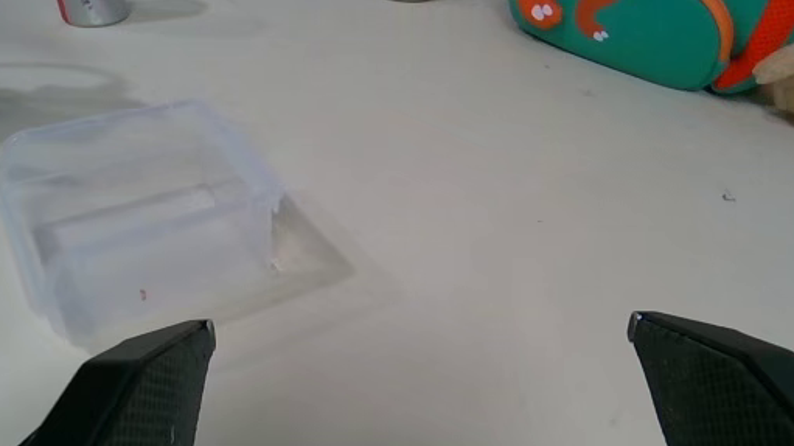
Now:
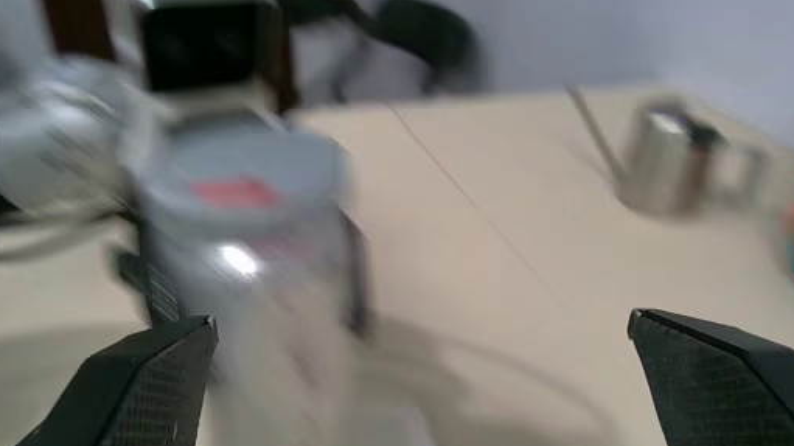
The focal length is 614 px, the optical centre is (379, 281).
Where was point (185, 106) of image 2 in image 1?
out of view
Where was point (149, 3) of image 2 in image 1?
out of view
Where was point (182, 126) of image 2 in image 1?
out of view
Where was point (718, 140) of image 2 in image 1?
out of view
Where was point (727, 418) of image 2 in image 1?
on the gripper
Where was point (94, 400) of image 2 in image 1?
on the gripper
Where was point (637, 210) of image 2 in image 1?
out of view
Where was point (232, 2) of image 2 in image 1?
out of view
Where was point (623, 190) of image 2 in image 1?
out of view
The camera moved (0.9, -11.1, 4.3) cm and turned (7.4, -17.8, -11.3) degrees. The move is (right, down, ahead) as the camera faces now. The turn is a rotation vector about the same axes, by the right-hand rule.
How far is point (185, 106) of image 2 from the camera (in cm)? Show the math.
Match in image 1: out of view, so can't triangulate
Depth by eye ~ 19.2 cm
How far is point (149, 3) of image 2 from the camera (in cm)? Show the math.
Match in image 1: out of view, so can't triangulate
Depth by eye ~ 16.4 cm
